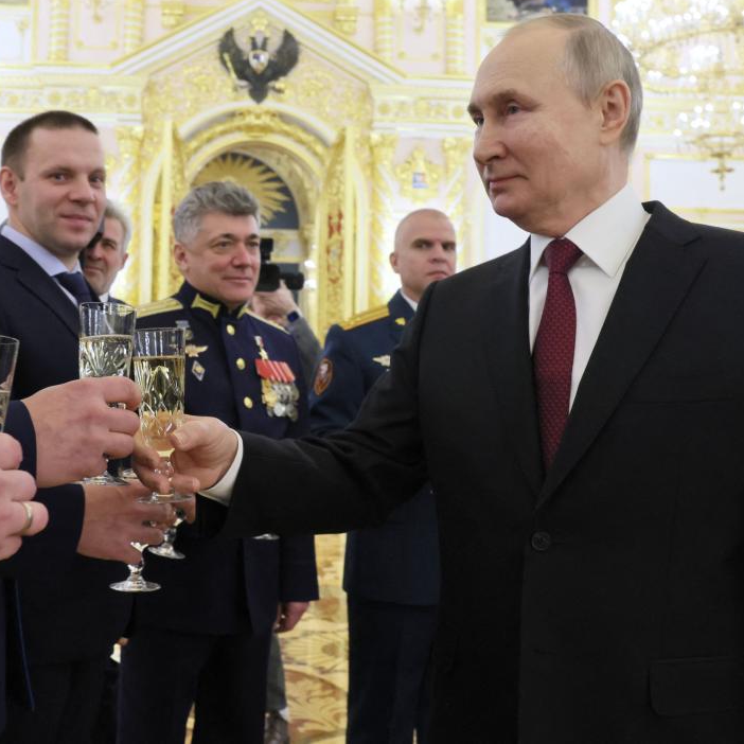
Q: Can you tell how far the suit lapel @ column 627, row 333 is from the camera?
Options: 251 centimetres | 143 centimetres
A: 143 centimetres
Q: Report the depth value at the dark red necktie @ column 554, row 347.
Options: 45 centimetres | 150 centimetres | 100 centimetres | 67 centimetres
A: 150 centimetres
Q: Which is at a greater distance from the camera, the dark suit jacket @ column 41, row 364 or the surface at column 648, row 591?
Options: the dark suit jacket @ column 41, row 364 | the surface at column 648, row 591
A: the dark suit jacket @ column 41, row 364
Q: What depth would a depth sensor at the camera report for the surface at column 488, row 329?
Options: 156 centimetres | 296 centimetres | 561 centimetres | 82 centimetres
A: 156 centimetres
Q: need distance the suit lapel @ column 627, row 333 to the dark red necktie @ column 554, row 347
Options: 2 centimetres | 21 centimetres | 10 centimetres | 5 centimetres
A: 10 centimetres
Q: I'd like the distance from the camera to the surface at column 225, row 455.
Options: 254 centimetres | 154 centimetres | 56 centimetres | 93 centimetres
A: 154 centimetres
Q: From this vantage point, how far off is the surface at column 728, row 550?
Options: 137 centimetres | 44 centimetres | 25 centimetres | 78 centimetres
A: 137 centimetres
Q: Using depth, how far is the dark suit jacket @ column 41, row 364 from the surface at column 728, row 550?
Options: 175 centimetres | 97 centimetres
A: 97 centimetres
